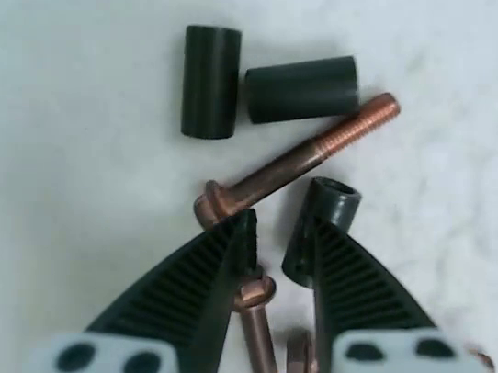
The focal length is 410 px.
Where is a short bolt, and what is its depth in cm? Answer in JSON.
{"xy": [254, 294], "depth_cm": 14.5}
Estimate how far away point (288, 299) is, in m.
0.159
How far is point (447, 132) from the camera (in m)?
0.138
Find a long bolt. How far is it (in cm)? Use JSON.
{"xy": [295, 157], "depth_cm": 13.8}
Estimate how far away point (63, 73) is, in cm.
14.6
